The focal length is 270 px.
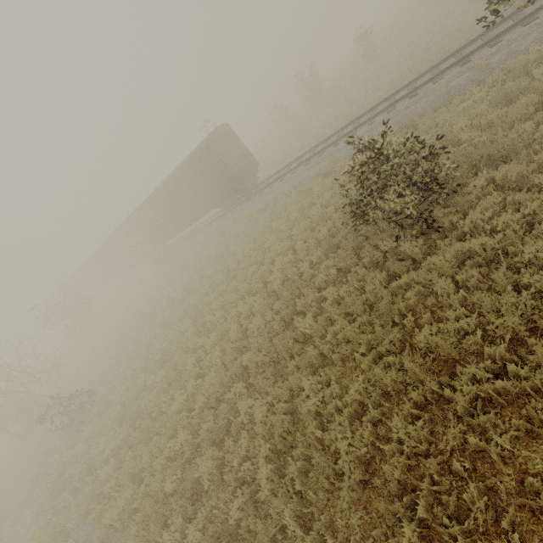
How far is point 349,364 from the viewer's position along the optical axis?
20.7 feet

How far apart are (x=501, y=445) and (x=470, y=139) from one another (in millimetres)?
8569

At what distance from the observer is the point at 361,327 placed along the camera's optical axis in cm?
646

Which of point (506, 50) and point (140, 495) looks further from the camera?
point (506, 50)

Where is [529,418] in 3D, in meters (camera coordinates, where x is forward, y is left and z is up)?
(3.84, -3.65, -2.08)

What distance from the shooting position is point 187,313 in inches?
529

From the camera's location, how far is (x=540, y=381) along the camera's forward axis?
152 inches

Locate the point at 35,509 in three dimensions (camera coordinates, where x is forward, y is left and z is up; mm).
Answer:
(10578, 9206, -9272)

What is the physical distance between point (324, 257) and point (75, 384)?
20.3 meters

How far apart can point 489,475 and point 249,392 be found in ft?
16.3

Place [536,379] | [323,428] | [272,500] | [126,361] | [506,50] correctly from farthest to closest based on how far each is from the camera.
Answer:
[126,361] > [506,50] > [323,428] > [272,500] > [536,379]

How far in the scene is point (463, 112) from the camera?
31.8 feet

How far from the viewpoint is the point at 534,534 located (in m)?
3.18

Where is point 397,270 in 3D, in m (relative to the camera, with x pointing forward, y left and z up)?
(6.61, -3.07, 0.03)

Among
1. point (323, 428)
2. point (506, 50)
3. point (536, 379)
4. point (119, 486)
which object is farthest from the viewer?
point (506, 50)

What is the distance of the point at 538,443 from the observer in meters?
3.64

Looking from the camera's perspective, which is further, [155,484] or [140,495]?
[140,495]

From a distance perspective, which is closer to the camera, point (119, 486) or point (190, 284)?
point (119, 486)

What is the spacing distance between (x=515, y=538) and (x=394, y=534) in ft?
5.08

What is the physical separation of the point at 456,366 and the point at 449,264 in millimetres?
2214

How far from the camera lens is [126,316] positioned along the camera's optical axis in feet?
71.5
